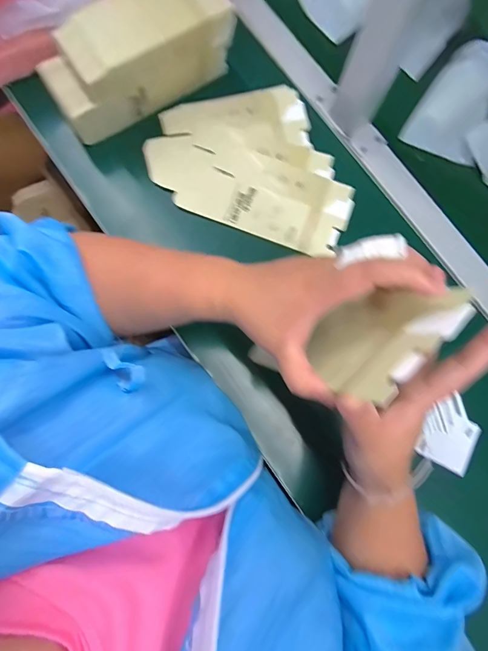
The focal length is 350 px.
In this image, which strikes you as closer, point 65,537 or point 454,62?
point 65,537

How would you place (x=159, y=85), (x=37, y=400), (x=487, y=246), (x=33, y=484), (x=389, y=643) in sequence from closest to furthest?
(x=33, y=484) → (x=37, y=400) → (x=389, y=643) → (x=159, y=85) → (x=487, y=246)

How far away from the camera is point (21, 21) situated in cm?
37.9

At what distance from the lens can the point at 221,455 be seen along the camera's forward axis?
0.253m

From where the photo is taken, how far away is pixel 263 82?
0.439 meters

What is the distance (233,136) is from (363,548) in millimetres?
434

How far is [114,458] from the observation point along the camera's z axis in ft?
0.651

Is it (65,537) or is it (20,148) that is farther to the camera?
(20,148)

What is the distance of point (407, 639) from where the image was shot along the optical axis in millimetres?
237

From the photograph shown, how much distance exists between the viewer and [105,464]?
0.630 ft

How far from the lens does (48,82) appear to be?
360mm

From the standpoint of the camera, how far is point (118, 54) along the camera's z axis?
1.062 feet

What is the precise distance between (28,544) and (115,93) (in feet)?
1.307

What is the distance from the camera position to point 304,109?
427mm

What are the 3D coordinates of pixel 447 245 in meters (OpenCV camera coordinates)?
(0.234, -0.091, 0.401)

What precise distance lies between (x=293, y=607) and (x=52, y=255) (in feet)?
0.940

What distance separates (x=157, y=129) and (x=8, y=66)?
182 mm

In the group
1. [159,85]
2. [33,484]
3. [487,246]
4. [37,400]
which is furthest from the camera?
[487,246]

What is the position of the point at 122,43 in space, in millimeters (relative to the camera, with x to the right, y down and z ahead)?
(-113, -260, 323)

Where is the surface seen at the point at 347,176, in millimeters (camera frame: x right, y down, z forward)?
(123, -178, 417)

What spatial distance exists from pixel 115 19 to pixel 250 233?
0.231m

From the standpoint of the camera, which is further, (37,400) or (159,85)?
(159,85)

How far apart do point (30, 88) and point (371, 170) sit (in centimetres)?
41.9
